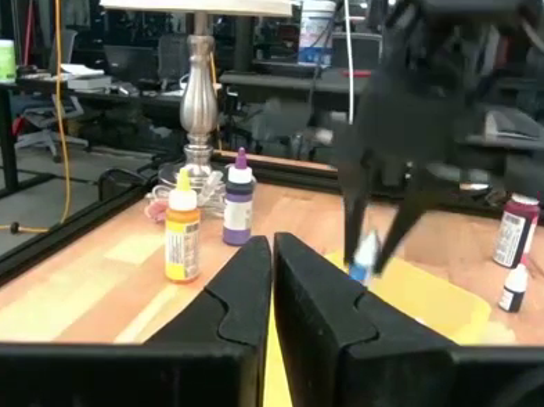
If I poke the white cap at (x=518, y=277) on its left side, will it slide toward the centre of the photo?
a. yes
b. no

b

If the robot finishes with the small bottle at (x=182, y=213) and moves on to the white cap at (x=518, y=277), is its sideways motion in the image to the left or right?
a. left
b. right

b

